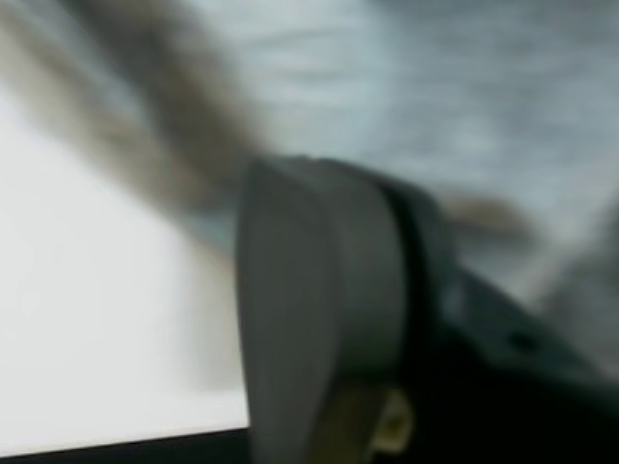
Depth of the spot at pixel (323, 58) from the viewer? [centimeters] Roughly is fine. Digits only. 19
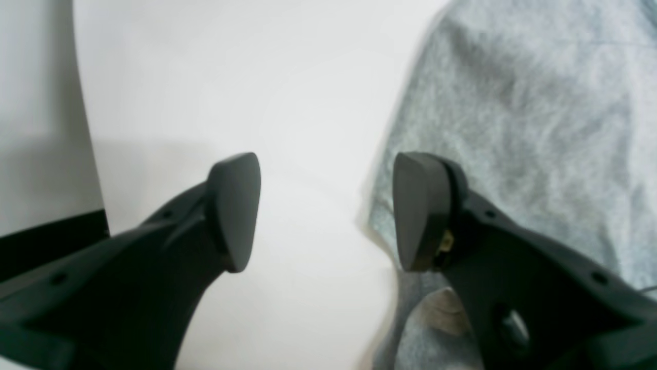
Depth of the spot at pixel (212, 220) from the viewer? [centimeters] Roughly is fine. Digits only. 8
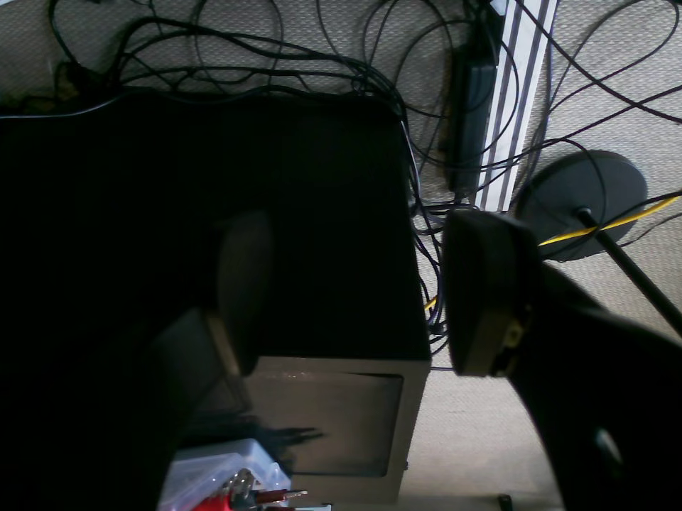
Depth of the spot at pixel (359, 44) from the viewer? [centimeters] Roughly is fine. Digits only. 55
